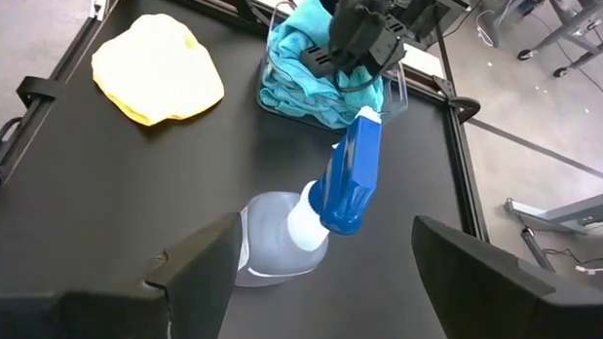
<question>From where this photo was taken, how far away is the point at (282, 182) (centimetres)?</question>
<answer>Roughly 50.1 cm.</answer>
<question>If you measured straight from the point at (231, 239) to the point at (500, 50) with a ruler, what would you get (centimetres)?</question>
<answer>Roughly 377.8 cm.</answer>
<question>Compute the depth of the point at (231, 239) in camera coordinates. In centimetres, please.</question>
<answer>Roughly 9.0 cm.</answer>
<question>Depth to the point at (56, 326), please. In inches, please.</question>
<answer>Roughly 1.4 in.</answer>
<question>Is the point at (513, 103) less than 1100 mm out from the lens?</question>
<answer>No.</answer>
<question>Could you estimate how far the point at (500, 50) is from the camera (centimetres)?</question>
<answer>Roughly 308.4 cm.</answer>
